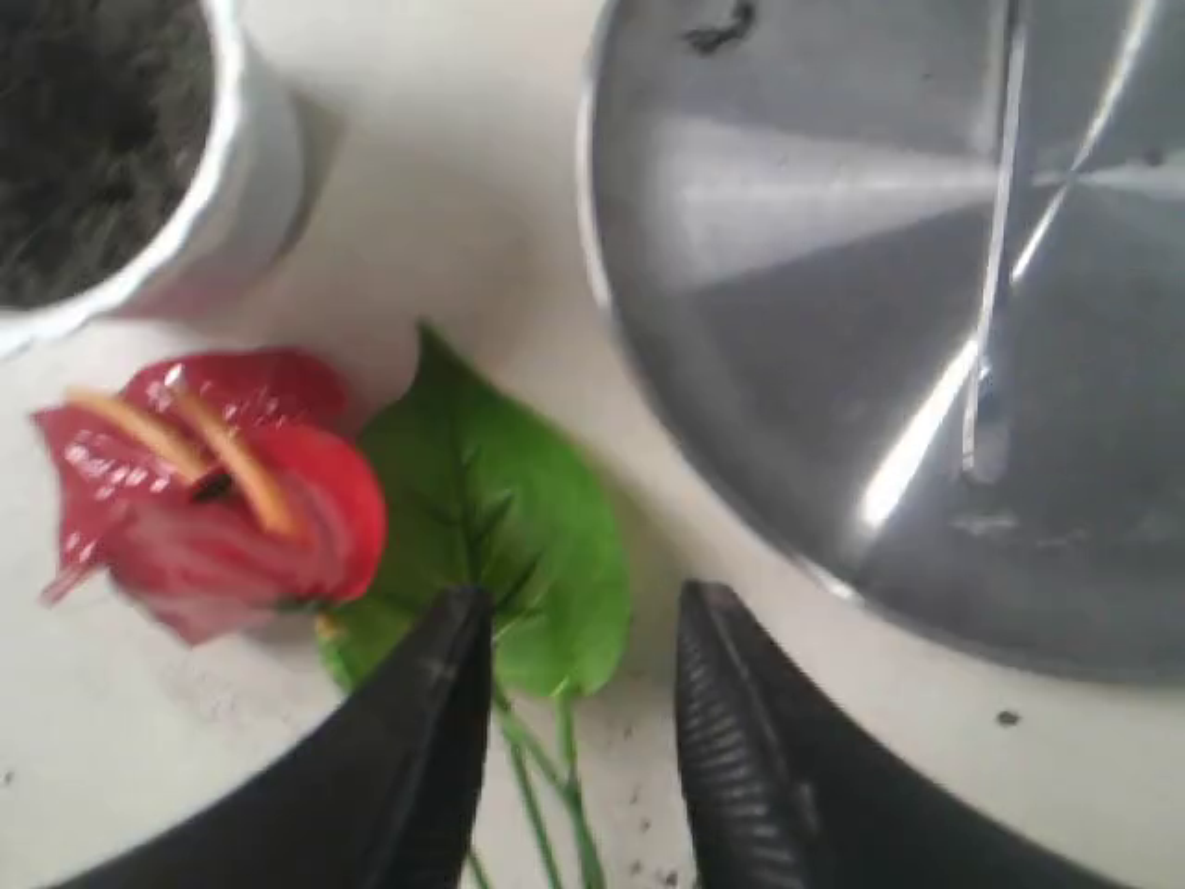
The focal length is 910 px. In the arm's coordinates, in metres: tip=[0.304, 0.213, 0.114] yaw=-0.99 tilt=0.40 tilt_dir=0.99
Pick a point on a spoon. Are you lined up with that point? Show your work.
Spoon: pixel (1000, 206)
Where the gripper would land: (657, 529)
Error right in the image ≈ 0.089 m
Error up in the image ≈ 0.088 m
Image right, in the arm's axes = (cos(yaw), sin(yaw)) = (cos(-0.99), sin(-0.99)) = (0.549, -0.836)
Image up, in the arm's axes = (-sin(yaw), cos(yaw)) = (0.836, 0.549)
Move = error right × image right + error up × image up = 0.089 × (0.549, -0.836) + 0.088 × (0.836, 0.549) = (0.122, -0.026) m
Target = tip + move = (0.304, 0.213) + (0.122, -0.026) = (0.426, 0.187) m
Length of the move = √(0.122² + (-0.026)²) = 0.125 m
Lined up (within 0.02 m)? 0.125 ≥ 0.02, so no
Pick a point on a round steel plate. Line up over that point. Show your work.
Round steel plate: pixel (797, 278)
Where the gripper would land: (657, 529)
Error right in the image ≈ 0.037 m
Error up in the image ≈ 0.069 m
Image right, in the arm's axes = (cos(yaw), sin(yaw)) = (cos(-0.99), sin(-0.99)) = (0.549, -0.836)
Image up, in the arm's axes = (-sin(yaw), cos(yaw)) = (0.836, 0.549)
Move = error right × image right + error up × image up = 0.037 × (0.549, -0.836) + 0.069 × (0.836, 0.549) = (0.078, 0.007) m
Target = tip + move = (0.304, 0.213) + (0.078, 0.007) = (0.382, 0.220) m
Length of the move = √(0.078² + 0.007²) = 0.078 m
Lined up to begin with (within 0.02 m)? 0.078 ≥ 0.02, so no
